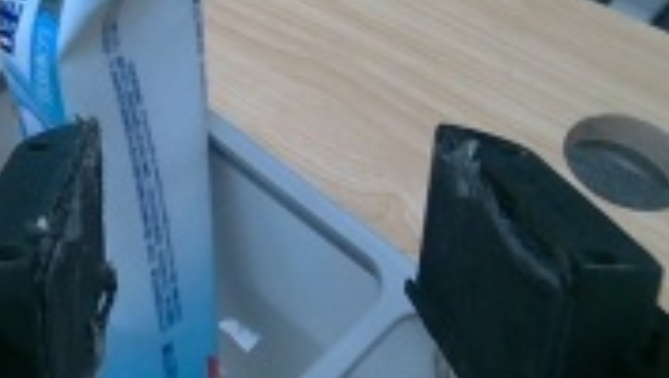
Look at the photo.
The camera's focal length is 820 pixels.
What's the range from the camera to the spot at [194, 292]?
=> 18.9 centimetres
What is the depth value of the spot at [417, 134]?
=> 34.8 centimetres
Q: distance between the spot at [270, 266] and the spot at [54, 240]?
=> 13.2 centimetres
